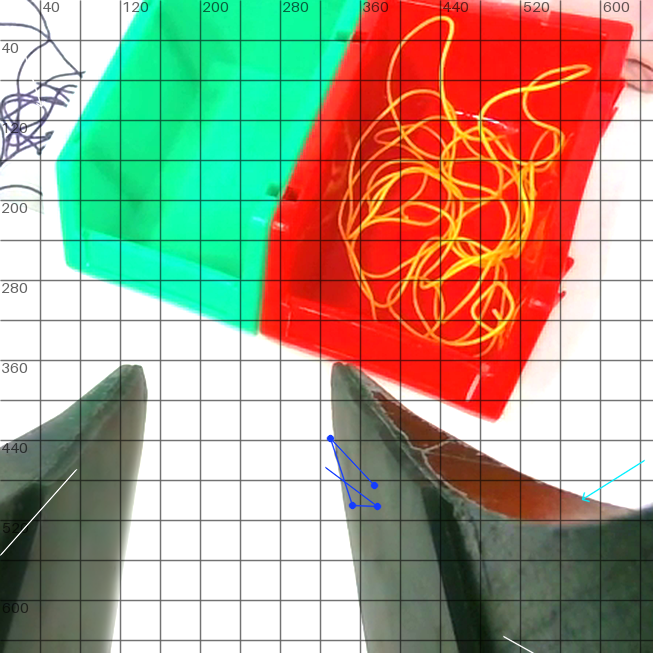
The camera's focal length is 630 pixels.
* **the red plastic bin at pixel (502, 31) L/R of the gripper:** Right
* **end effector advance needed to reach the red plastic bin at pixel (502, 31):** 20.4 centimeters
